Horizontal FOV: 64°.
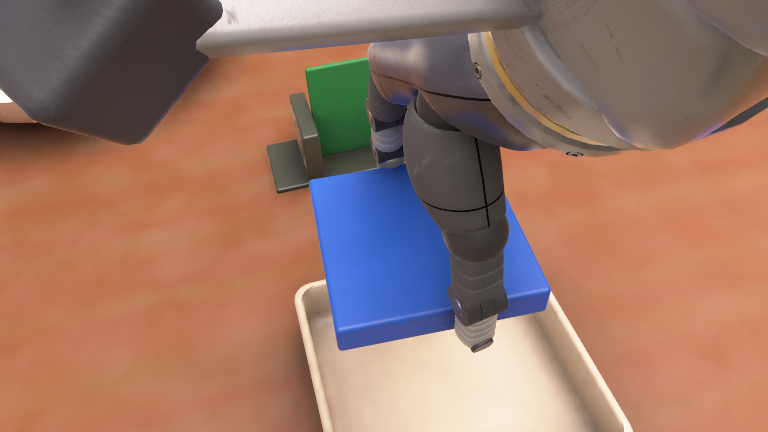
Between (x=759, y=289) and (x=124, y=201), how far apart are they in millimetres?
469

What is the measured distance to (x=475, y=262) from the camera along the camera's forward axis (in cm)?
20.9

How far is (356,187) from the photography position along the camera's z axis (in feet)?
0.973

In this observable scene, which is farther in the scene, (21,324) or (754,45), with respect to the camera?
(21,324)

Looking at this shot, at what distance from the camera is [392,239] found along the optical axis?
0.273m

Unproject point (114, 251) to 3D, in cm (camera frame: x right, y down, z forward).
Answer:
(-20.0, 2.6, 45.7)

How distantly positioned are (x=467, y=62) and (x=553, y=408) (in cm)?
26.1

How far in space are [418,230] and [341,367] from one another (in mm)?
139

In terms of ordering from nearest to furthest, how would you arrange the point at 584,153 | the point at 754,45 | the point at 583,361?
the point at 754,45
the point at 584,153
the point at 583,361

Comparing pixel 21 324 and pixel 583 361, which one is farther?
pixel 21 324

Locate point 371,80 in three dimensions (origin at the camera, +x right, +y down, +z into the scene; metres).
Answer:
(-0.005, -0.054, 0.248)

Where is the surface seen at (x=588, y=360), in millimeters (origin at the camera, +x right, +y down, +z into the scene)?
(112, 79, 337)

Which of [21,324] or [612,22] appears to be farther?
[21,324]

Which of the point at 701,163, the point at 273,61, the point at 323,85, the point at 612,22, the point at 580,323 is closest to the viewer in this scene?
the point at 612,22

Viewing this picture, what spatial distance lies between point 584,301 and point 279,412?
8.20 inches

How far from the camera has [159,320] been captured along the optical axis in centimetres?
41.3

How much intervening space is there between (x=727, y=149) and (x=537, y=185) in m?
0.166

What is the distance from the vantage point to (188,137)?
548 millimetres

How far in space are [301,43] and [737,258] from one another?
42.7 centimetres

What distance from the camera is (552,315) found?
365mm

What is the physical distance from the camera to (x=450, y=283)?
0.839 feet

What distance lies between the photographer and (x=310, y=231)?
0.463 m

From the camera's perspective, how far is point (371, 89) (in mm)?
255
